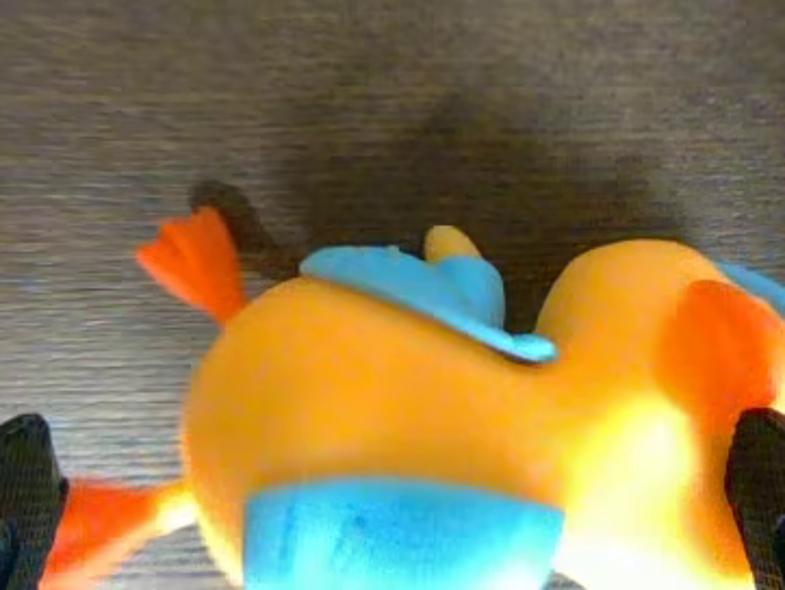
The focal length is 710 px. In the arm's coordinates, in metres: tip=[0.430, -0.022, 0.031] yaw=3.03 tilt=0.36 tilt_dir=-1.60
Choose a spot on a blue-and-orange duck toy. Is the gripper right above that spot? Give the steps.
Blue-and-orange duck toy: at (426, 450)
Where the gripper would land: (393, 449)
Offset right in the picture ≈ 0.005 m
Offset up in the picture ≈ 0.002 m
Picture right, in the arm's axes = (cos(yaw), sin(yaw)) = (cos(3.03), sin(3.03)) = (-0.994, 0.111)
Picture up, in the arm's axes = (-sin(yaw), cos(yaw)) = (-0.111, -0.994)
Move = offset right · picture right + offset up · picture up = 0.005 · (-0.994, 0.111) + 0.002 · (-0.111, -0.994) = (-0.005, -0.001) m
New position = tip + move = (0.430, -0.022) + (-0.005, -0.001) = (0.425, -0.023) m
Length of the move = √((-0.005)² + (-0.001)²) = 0.005 m
Lined up (within 0.02 m)? 0.005 < 0.02, so yes
